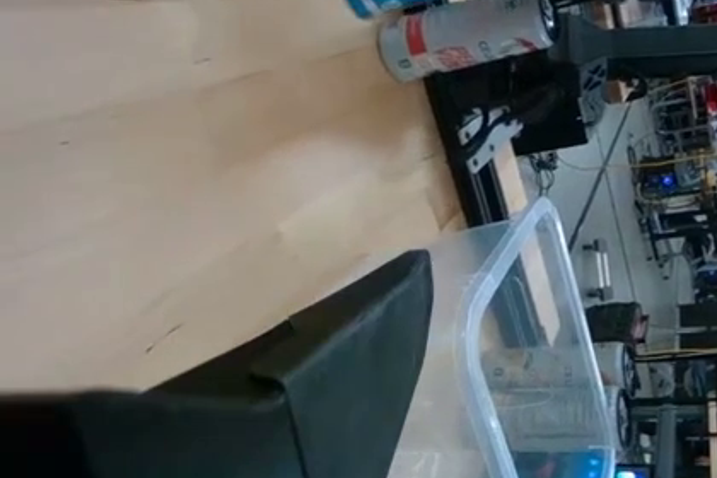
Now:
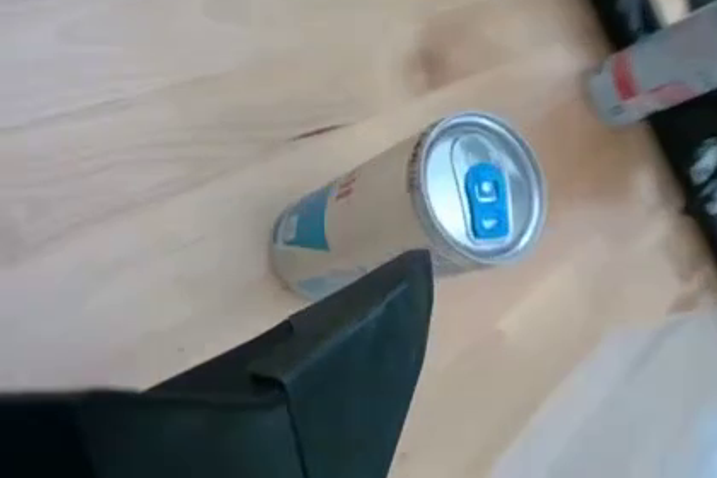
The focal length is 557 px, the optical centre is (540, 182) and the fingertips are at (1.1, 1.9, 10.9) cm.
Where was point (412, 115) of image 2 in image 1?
[217, 12]
